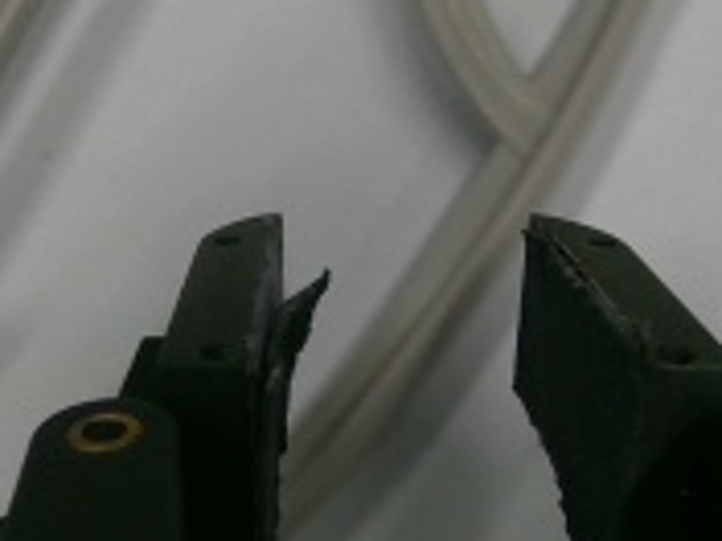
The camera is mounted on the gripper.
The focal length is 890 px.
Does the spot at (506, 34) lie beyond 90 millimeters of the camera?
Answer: Yes.
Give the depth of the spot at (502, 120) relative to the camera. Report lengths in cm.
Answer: Roughly 14.2 centimeters.
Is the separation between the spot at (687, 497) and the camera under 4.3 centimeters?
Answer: No.
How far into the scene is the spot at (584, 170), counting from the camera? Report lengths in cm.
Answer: It's about 14.3 centimeters away.
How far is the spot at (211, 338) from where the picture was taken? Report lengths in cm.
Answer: 7.8 centimeters.
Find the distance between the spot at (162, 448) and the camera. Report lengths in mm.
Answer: 69 millimeters.
